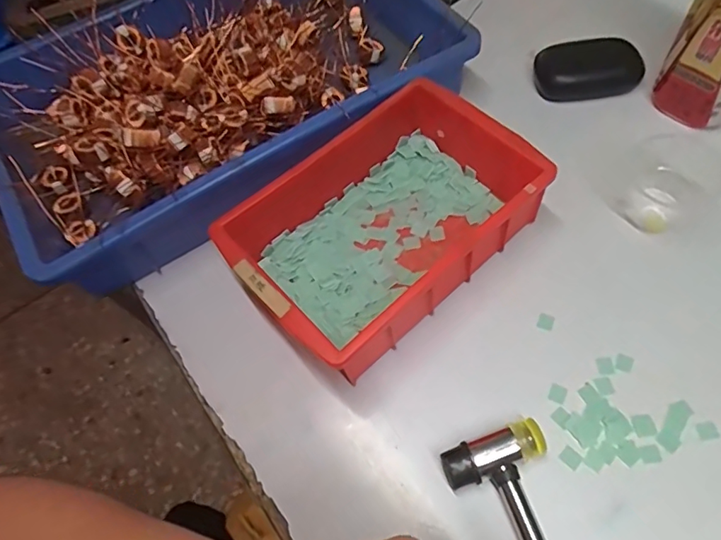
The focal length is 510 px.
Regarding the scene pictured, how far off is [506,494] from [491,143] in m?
0.232

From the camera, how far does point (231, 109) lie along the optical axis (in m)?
0.408

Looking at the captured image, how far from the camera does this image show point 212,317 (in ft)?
1.246

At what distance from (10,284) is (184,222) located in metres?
1.007

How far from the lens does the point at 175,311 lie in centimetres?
38.5

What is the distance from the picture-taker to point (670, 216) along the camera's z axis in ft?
1.186

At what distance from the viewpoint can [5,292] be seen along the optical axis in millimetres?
1156

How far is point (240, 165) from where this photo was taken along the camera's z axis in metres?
0.355

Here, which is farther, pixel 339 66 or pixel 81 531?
pixel 339 66

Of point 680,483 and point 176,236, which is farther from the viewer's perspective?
point 176,236

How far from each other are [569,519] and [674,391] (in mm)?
107

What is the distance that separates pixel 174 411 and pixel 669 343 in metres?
0.966

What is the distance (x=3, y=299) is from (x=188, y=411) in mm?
489

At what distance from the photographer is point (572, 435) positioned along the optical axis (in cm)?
30.3

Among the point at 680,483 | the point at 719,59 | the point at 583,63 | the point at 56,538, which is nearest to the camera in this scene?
the point at 56,538

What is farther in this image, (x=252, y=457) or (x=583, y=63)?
(x=583, y=63)

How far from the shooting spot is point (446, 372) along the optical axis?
1.089ft

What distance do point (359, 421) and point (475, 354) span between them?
0.088 m

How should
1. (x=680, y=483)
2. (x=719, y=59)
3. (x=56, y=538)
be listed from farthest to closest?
(x=719, y=59) > (x=680, y=483) > (x=56, y=538)

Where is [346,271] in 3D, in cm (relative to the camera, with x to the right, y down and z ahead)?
(-1.0, 0.1, 36.9)

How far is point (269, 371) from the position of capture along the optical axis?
35.0 cm

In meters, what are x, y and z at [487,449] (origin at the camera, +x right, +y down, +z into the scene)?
(0.073, 0.103, 0.287)

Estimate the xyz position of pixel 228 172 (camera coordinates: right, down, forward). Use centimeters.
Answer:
(-8.9, -6.6, 35.4)
